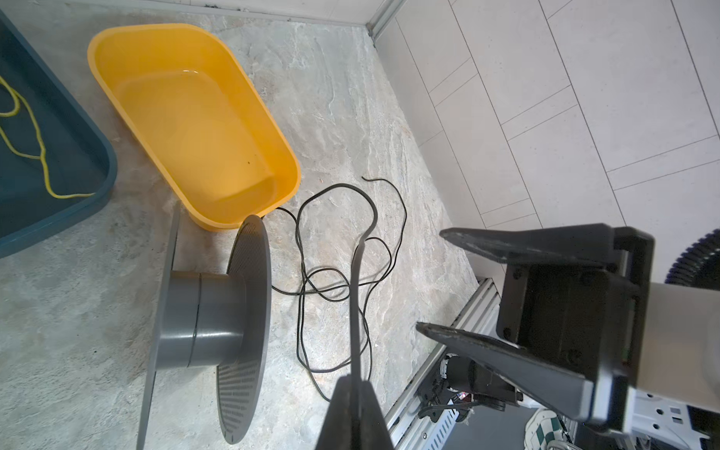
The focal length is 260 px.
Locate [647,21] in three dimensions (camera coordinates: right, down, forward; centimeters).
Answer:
(46.1, -30.5, 46.2)

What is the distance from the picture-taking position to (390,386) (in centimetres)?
46.6

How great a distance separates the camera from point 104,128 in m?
0.309

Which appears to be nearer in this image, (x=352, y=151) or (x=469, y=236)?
(x=469, y=236)

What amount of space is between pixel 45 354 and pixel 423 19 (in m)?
0.864

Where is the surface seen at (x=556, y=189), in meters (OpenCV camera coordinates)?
(0.442, -0.072, 0.611)

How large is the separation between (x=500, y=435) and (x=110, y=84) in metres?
0.955

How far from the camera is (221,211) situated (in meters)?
0.361

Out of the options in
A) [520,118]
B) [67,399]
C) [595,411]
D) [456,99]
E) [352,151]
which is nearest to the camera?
[595,411]

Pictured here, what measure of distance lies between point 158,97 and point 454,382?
67.3cm

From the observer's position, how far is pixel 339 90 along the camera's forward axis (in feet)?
1.907

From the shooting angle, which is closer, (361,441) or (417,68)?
(361,441)

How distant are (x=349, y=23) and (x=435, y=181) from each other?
44.6cm

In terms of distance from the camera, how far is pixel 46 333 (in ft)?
0.772

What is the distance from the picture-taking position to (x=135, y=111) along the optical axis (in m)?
0.327

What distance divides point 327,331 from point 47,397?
31.5 cm

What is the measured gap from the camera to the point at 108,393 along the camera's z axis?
0.250 metres

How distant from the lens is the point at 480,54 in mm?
619

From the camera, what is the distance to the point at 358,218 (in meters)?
0.519

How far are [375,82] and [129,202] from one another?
566mm

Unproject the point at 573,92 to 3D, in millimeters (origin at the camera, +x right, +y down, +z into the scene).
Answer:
(416, -240, 542)

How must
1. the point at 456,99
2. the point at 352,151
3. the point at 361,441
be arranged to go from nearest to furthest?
the point at 361,441 → the point at 352,151 → the point at 456,99

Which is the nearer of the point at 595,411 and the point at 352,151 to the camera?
the point at 595,411
